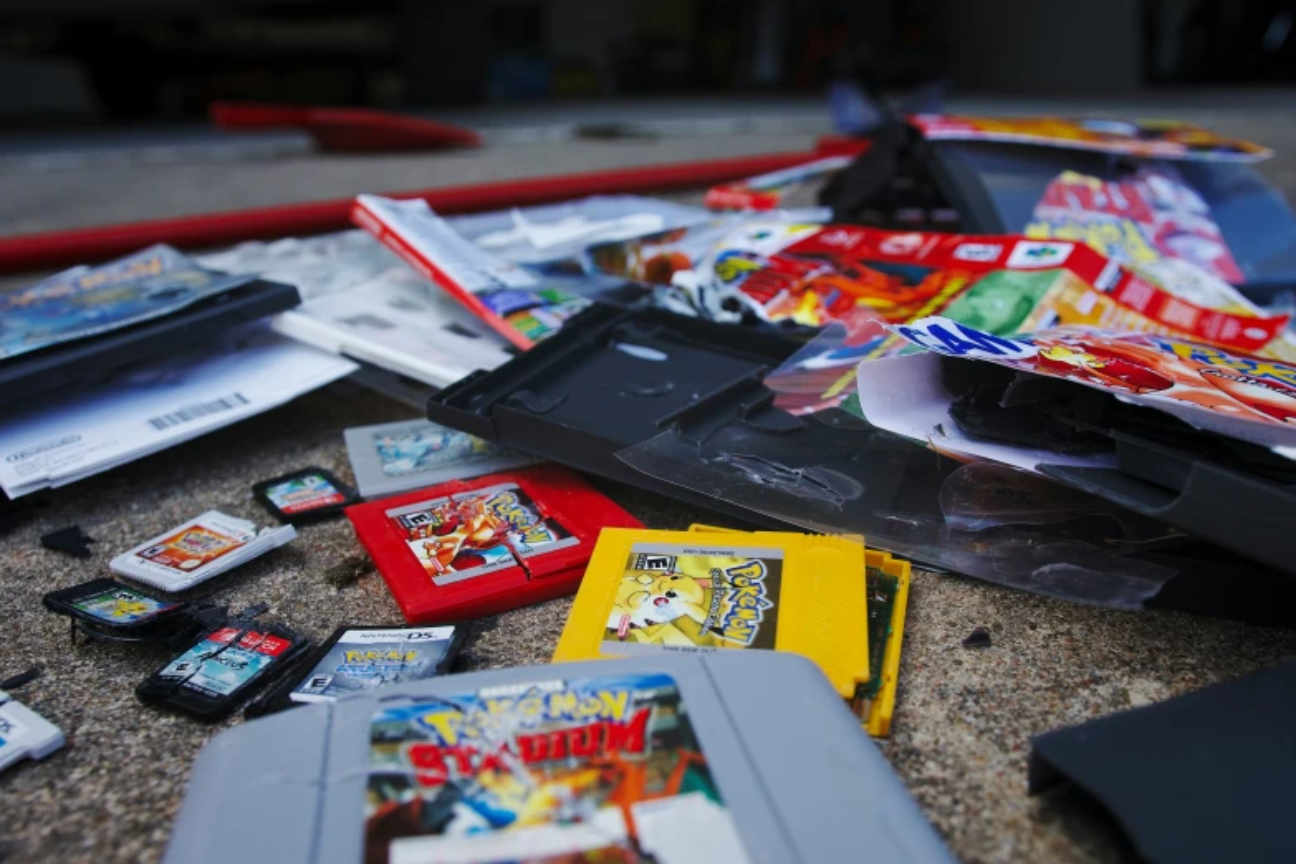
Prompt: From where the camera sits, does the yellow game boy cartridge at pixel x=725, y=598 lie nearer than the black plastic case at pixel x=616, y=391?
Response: Yes

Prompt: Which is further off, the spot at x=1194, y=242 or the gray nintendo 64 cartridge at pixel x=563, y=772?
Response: spot at x=1194, y=242

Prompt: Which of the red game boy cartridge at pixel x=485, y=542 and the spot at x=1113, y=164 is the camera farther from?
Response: spot at x=1113, y=164

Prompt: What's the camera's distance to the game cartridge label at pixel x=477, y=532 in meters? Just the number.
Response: 0.342

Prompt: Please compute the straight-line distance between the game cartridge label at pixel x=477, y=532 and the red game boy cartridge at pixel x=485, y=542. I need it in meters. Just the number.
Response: 0.005

